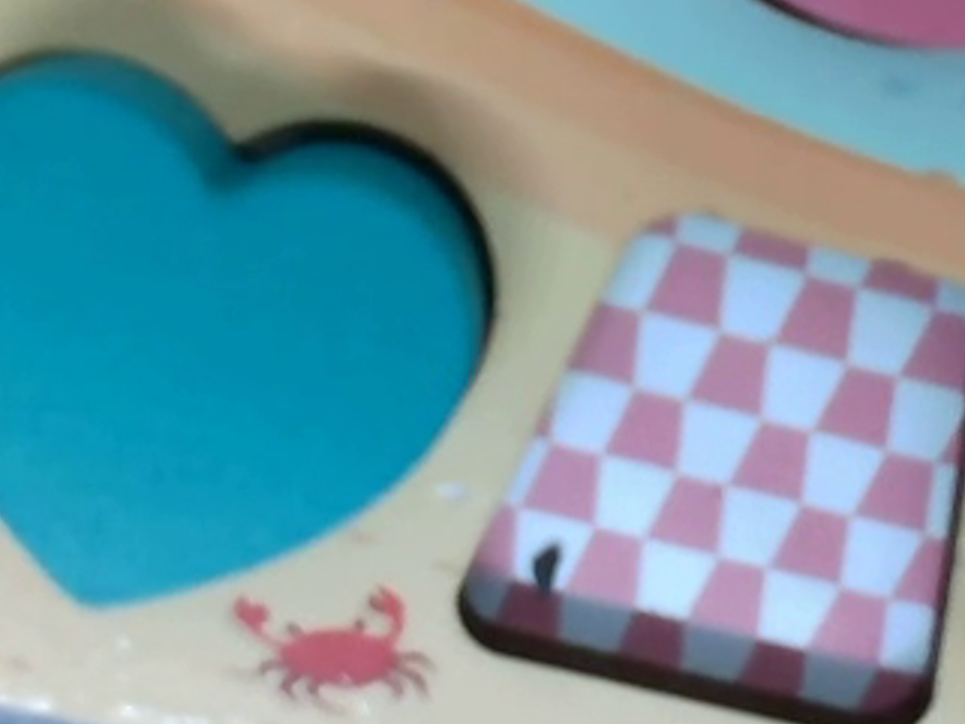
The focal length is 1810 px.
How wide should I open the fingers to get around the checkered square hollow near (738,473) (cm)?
2.4 cm.
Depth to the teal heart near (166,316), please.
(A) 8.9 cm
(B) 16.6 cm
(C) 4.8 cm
A
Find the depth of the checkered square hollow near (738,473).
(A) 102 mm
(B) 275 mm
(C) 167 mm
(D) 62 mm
A
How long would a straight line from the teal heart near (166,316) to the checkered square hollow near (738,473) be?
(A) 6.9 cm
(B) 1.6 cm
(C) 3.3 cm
C
